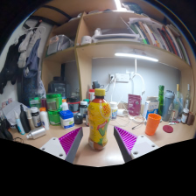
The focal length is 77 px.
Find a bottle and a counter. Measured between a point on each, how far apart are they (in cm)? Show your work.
Bottle: at (99, 120), depth ≈ 19.0 cm
Counter: at (101, 157), depth ≈ 18.6 cm
Difference in the image plane ≈ 13.5 cm
Depth difference = 19.0 - 18.6 = 0.4 cm
Total distance = √(difference in the image plane² + depth difference²) = √(13.5² + 0.4²) = 13.5 cm
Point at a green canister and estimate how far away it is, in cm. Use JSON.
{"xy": [54, 107], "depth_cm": 35.0}
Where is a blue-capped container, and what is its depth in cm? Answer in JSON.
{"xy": [67, 118], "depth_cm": 33.6}
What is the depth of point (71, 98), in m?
0.468
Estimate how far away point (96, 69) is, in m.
0.741
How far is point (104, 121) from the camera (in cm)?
19.4
